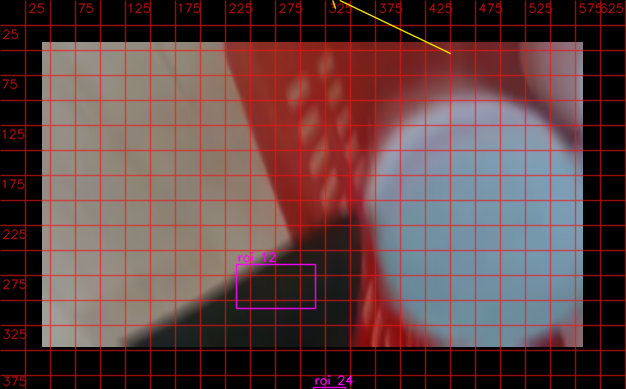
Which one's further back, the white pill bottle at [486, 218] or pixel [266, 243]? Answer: Pixel [266, 243]
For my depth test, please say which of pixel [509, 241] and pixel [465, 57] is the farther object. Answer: Pixel [465, 57]
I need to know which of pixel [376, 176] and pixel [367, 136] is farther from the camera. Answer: Pixel [367, 136]
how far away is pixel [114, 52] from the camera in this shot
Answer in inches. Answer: 6.0 in
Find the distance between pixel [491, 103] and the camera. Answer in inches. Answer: 3.8 in
